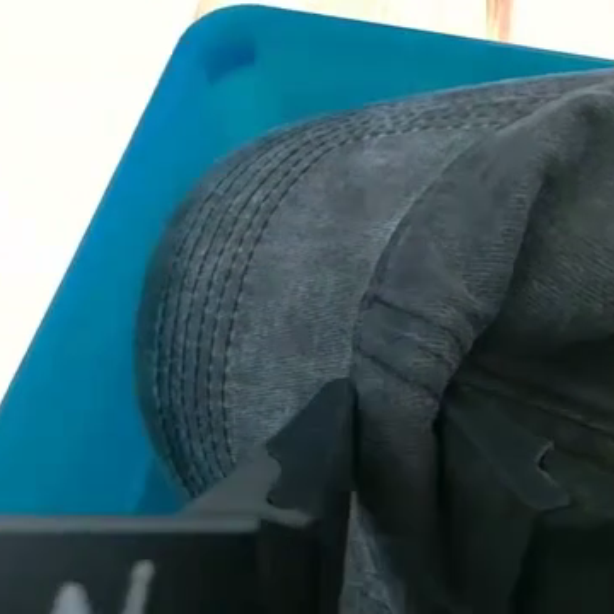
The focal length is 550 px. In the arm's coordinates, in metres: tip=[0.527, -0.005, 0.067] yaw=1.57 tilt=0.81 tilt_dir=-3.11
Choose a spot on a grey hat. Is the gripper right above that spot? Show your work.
Grey hat: at (401, 350)
Spot straight below the gripper: (391, 409)
Offset right in the image: about 0.001 m
Offset up in the image: about 0.003 m
Image right, in the arm's axes = (cos(yaw), sin(yaw)) = (cos(1.57), sin(1.57)) = (0.001, 1.000)
Image up, in the arm's axes = (-sin(yaw), cos(yaw)) = (-1.000, 0.001)
Move = offset right * image right + offset up * image up = 0.001 * (0.001, 1.000) + 0.003 * (-1.000, 0.001) = (-0.003, 0.001) m
Target = tip + move = (0.527, -0.005) + (-0.003, 0.001) = (0.524, -0.004) m
Distance to move = sqrt((-0.003)^2 + 0.001^2) = 0.003 m
Lined up (within 0.02 m)? 0.003 < 0.02, so yes
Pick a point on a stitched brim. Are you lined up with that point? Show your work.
Stitched brim: at (243, 289)
Spot straight below the gripper: (391, 409)
Offset right in the image: about -0.030 m
Offset up in the image: about 0.024 m
Image right, in the arm's axes = (cos(yaw), sin(yaw)) = (cos(1.57), sin(1.57)) = (0.001, 1.000)
Image up, in the arm's axes = (-sin(yaw), cos(yaw)) = (-1.000, 0.001)
Move = offset right * image right + offset up * image up = -0.030 * (0.001, 1.000) + 0.024 * (-1.000, 0.001) = (-0.024, -0.030) m
Target = tip + move = (0.527, -0.005) + (-0.024, -0.030) = (0.503, -0.035) m
Distance to move = sqrt((-0.024)^2 + (-0.030)^2) = 0.038 m
Lined up (within 0.02 m)? 0.038 >= 0.02, so no
